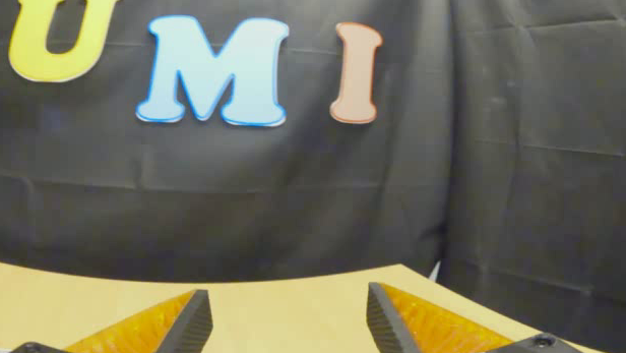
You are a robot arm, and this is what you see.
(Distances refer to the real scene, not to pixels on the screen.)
Operator: How far apart, point to point, are the point at (99,70) and the point at (12,81)? Tell me briefly.
Robot: Around 0.312 m, point to point.
Operator: Kindly provide the distance between the point at (476,112) and the point at (85,251). Tell me briefly.
Robot: Around 1.382 m, point to point.
Operator: How far away does the point at (424,100) sit from the point where this was shot? Tell me briefly.
Robot: Depth: 1.112 m.
Operator: Give me the depth of the point at (85,251). Tell me briefly.
Robot: Roughly 0.759 m.
Operator: What's the depth to the point at (476,112)? Tell me briefly.
Robot: Approximately 1.057 m.
